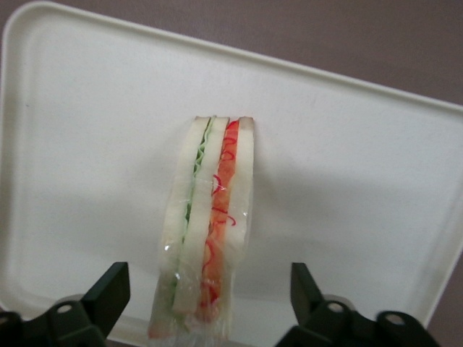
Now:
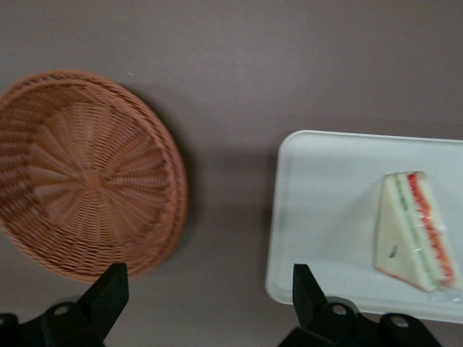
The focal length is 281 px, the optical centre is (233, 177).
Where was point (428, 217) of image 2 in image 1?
[224, 188]
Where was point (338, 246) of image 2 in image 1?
[118, 231]
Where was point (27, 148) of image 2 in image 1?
out of view
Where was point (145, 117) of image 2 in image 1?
out of view
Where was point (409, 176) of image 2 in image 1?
[230, 124]
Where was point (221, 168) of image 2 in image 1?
out of view
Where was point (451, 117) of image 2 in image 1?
[306, 29]
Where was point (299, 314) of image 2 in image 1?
on the gripper
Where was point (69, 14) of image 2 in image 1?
out of view
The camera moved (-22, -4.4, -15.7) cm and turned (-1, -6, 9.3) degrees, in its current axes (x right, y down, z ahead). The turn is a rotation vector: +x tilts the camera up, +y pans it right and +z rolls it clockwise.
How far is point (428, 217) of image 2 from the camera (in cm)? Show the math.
Match in image 1: (224, 188)
Lens distortion: small
With the camera's turn undone = (224, 188) rotated by (1, 6, -9.3) degrees = (255, 182)
Shift in x = 255 − 428 = -173 px
Pixels from centre = 255 − 233 = 22 px
Depth = (focal length × move right − pixels from centre × move ahead) ÷ shift = (281 × (-22) − 22 × (-15.7)) ÷ (-173) = (-6182 − (-345.4)) ÷ (-173) = -5836.6 ÷ (-173) = 33.7 cm
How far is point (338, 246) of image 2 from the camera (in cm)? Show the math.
Match in image 1: (118, 231)
Lens distortion: small
With the camera's turn undone = (118, 231) rotated by (1, 6, -9.3) degrees = (161, 239)
Shift in x = 161 − 338 = -177 px
Pixels from centre = 161 − 233 = -72 px
Depth = (focal length × move right − pixels from centre × move ahead) ÷ shift = (281 × (-22) − (-72) × (-15.7)) ÷ (-177) = (-6182 − 1130.4) ÷ (-177) = -7312.4 ÷ (-177) = 41.3 cm
